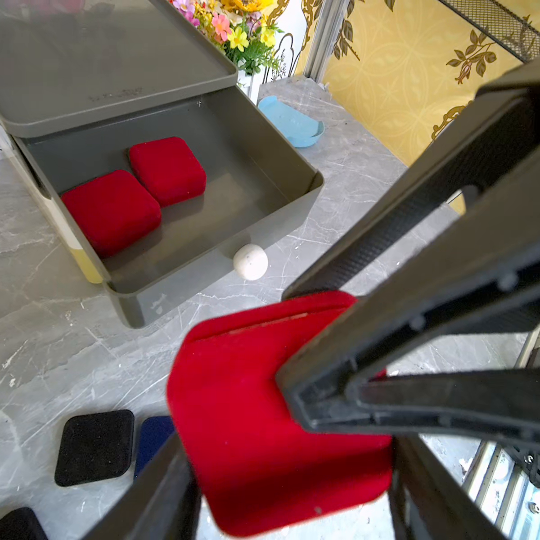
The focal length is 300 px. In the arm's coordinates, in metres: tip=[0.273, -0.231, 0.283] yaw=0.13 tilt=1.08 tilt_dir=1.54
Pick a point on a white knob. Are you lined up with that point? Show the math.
White knob: pixel (250, 257)
Where the gripper would land, going straight down: (217, 462)
Offset right in the picture: about -0.005 m, ignoring height (the point only appears right of the landing spot because of the viewpoint)
Offset up in the picture: about 0.125 m
Picture right, in the arm's axes = (cos(yaw), sin(yaw)) = (cos(0.13), sin(0.13)) = (0.992, 0.130)
Picture up, in the arm's axes = (-sin(yaw), cos(yaw)) = (-0.130, 0.992)
Move = offset right * picture right + offset up * picture up = -0.005 * (0.992, 0.130) + 0.125 * (-0.130, 0.992) = (-0.021, 0.123) m
Goal = tip + move = (0.273, -0.231) + (-0.021, 0.123) = (0.252, -0.108) m
Distance to move = sqrt((-0.021)^2 + 0.123^2) = 0.125 m
Lined up (within 0.02 m)? 0.125 >= 0.02, so no
